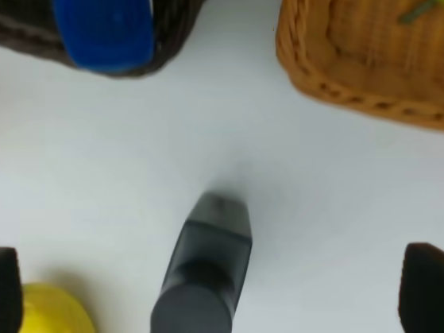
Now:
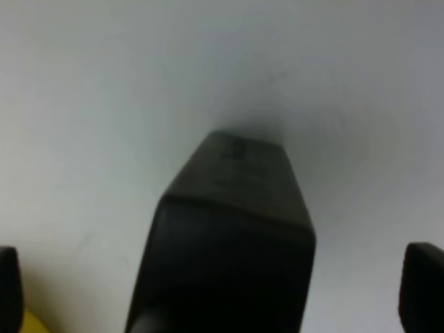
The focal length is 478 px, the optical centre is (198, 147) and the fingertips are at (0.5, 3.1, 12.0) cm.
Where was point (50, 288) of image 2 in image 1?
[89, 286]
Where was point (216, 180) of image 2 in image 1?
[210, 216]
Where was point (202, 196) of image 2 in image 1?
[203, 221]
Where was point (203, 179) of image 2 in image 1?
[202, 215]
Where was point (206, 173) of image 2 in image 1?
[203, 212]
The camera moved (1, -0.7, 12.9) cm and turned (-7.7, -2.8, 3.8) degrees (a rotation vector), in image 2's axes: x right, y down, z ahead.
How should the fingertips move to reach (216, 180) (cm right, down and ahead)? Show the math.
Same point in image 1: (210, 216)
Lens distortion: small
With the camera's turn undone = (210, 216) rotated by (7.7, 2.8, -3.8) degrees = (236, 150)
Shift in y = 150 - 180 = -30 px
Pixels from centre = 150 - 147 = 3 px
Depth = (focal length · move down - pixels from centre · move ahead) / shift = (478 · (-0.7) - 3 · 12.9) / (-30) = (-334.6 - 38.7) / (-30) = -373.3 / (-30) = 12.4 cm
Right of the camera = (x - centre x) · depth / focal length = (216 - 198) · 12.4 / 478 = 0.5 cm
Down from the camera = (y - centre y) · depth / focal length = (180 - 147) · 12.4 / 478 = 0.9 cm
Offset = (right, down, depth) - fingertips = (0.5, 0.9, 12.4) - (0.5, 3.1, 12.0) = (0.0, -2.2, 0.4) cm
Is that point where the fingertips would close? no
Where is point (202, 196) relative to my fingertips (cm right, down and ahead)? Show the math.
Same point in image 1: (203, 221)
Lens distortion: small
With the camera's turn undone = (203, 221) rotated by (7.7, 2.8, -3.8) degrees = (229, 155)
Shift in y = 155 - 196 = -41 px
Pixels from centre = 155 - 147 = 8 px
Depth = (focal length · move down - pixels from centre · move ahead) / shift = (478 · (-0.7) - 8 · 12.9) / (-41) = (-334.6 - 103.2) / (-41) = -437.8 / (-41) = 10.7 cm
Right of the camera = (x - centre x) · depth / focal length = (202 - 198) · 10.7 / 478 = 0.1 cm
Down from the camera = (y - centre y) · depth / focal length = (196 - 147) · 10.7 / 478 = 1.1 cm
Offset = (right, down, depth) - fingertips = (0.1, 1.1, 10.7) - (0.5, 3.1, 12.0) = (-0.4, -2.0, -1.3) cm
Is that point where the fingertips would close? no
